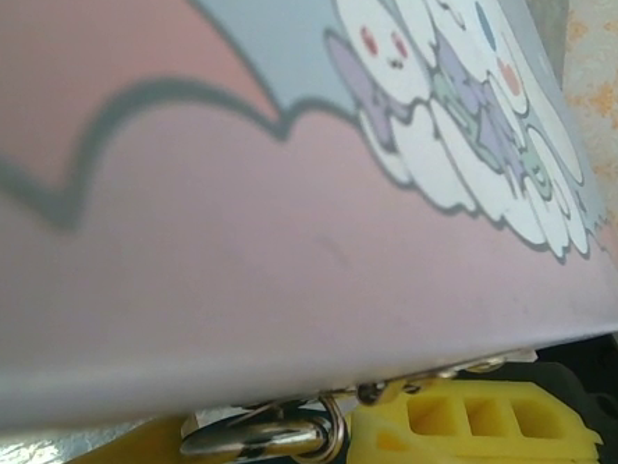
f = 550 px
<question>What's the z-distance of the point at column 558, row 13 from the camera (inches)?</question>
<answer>About 19.5 in.</answer>
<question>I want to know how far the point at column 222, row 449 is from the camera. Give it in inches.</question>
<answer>2.9 in from the camera.</answer>
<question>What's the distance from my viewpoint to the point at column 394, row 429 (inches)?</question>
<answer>Looks like 3.4 in.</answer>
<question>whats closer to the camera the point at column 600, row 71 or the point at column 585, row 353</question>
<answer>That's the point at column 585, row 353.</answer>
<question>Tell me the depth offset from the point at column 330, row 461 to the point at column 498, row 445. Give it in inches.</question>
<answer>It's 1.6 in deeper.</answer>
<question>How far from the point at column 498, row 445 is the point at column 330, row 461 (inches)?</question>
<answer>It's about 2.3 in.</answer>
